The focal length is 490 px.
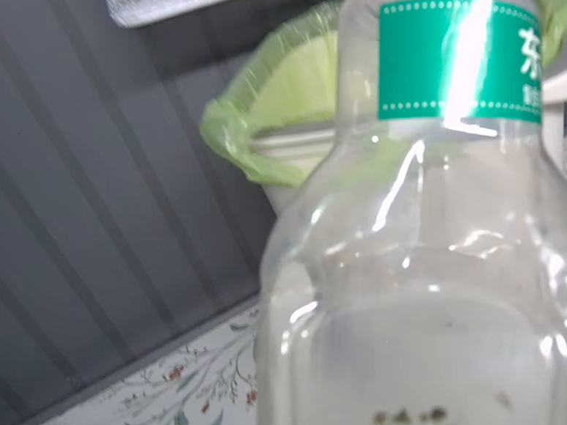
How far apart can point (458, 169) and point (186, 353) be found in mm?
604

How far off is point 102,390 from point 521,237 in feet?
2.142

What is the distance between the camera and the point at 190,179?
61.9 cm

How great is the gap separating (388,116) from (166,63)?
509mm

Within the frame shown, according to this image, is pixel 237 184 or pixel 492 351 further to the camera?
pixel 237 184

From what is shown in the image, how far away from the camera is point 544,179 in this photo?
74mm

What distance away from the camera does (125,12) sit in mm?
409

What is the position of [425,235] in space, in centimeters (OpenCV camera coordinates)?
(2.2, 0.3, 7.3)

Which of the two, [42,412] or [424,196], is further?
[42,412]

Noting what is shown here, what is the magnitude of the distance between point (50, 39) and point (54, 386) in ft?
1.244

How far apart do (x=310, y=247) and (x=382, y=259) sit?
0.48 inches

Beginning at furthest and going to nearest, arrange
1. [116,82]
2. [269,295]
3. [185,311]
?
[185,311], [116,82], [269,295]

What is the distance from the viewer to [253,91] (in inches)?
15.44

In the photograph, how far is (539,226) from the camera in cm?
7.1

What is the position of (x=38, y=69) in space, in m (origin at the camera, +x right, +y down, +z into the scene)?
(-0.216, -0.128, 0.533)

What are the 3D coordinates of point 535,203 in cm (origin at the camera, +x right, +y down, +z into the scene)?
(4.0, -0.1, 7.2)

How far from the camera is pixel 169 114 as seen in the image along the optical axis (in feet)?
1.900

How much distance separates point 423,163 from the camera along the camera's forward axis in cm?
7.6

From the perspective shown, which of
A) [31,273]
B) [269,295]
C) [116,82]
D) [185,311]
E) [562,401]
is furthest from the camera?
[185,311]

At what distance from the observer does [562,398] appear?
0.208 ft

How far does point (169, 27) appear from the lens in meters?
0.539

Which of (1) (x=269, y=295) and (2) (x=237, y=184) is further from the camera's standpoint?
(2) (x=237, y=184)
